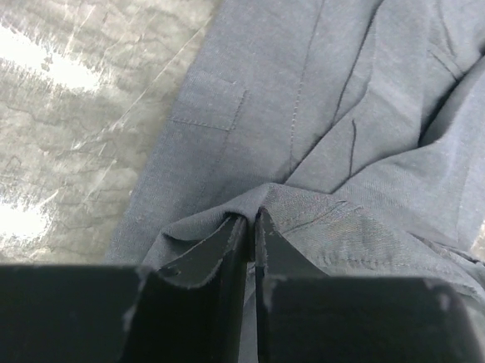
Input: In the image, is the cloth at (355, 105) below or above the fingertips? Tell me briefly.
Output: The cloth at (355, 105) appears above the fingertips in the image.
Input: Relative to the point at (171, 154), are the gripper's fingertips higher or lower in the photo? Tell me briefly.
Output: In the photo, the gripper's fingertips appear lower than the point at (171, 154).
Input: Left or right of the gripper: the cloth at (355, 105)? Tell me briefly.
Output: With respect to the fingers, the cloth at (355, 105) is located on the right.
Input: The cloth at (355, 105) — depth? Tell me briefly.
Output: The cloth at (355, 105) appears at a camera distance of 194 mm.
